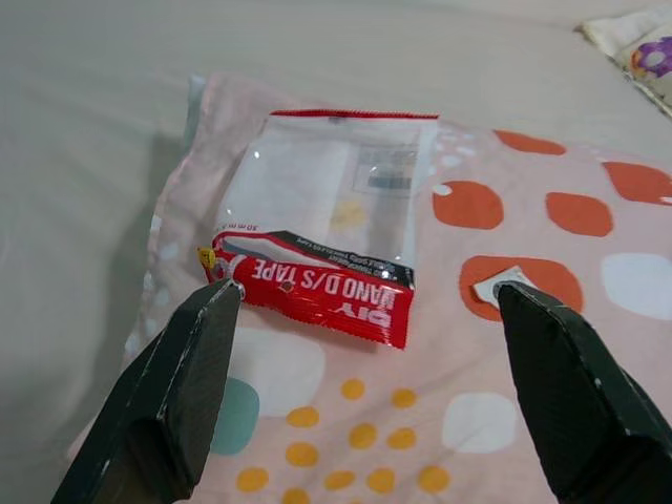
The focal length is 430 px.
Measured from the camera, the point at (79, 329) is 363mm away.
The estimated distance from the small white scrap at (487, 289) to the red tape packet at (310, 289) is 112mm.
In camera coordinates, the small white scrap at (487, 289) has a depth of 260mm.
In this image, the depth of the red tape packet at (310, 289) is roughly 228mm.
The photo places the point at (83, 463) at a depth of 60mm.
